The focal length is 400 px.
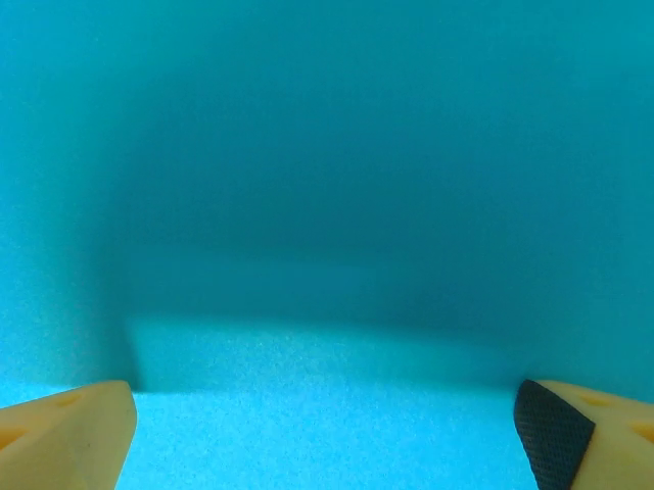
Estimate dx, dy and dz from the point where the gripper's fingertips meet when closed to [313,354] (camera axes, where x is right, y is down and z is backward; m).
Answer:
(-0.004, -0.011, -0.001)

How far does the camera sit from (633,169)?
0.255 ft

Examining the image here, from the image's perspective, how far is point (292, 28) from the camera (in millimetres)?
73

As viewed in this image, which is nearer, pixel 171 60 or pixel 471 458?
pixel 171 60

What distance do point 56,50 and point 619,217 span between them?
4.56 inches

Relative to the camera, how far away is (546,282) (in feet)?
0.281

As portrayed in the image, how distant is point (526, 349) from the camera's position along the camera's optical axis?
0.298ft

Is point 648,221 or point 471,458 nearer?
point 648,221

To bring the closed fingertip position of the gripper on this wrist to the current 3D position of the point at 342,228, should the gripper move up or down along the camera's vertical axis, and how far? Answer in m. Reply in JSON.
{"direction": "up", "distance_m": 0.040}

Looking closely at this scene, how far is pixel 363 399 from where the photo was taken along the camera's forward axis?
97mm

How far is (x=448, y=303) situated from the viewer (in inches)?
3.48

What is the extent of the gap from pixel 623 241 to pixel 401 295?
0.154 ft

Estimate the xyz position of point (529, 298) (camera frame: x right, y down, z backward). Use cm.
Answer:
(4.4, 1.1, -8.7)

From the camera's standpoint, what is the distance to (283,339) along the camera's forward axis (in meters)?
0.093

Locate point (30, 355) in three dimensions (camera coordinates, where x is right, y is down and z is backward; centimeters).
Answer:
(-7.4, 2.6, -9.9)

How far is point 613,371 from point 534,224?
4.2 centimetres

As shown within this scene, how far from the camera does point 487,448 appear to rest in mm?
100

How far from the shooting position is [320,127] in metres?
0.078

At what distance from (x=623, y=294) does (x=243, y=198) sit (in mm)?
84

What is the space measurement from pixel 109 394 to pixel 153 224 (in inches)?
1.45

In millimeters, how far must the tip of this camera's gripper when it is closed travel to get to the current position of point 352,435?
15

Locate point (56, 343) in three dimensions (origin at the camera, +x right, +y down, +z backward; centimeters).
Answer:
(-6.6, 2.3, -9.7)

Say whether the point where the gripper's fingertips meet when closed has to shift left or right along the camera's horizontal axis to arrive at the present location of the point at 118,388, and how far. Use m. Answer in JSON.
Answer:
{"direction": "left", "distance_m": 0.046}
